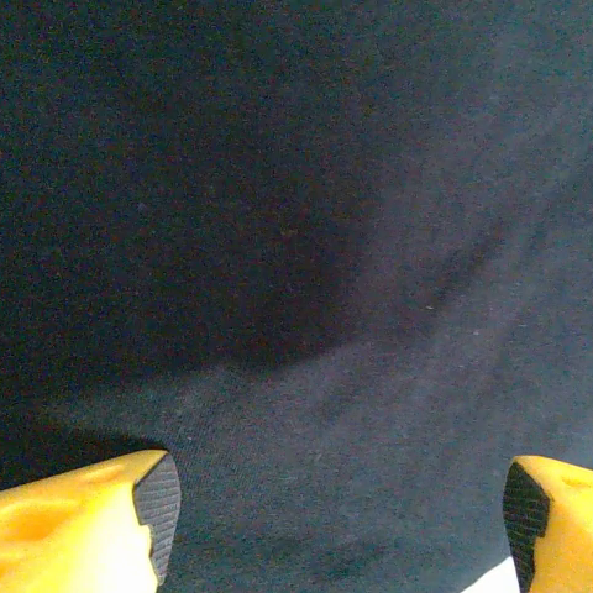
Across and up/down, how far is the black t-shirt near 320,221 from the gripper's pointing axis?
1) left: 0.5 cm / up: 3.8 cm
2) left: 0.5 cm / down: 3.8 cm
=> 1
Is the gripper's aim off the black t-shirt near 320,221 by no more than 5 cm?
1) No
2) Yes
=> 2
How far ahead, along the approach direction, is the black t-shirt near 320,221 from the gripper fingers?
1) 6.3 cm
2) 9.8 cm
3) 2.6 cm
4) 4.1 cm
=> 4
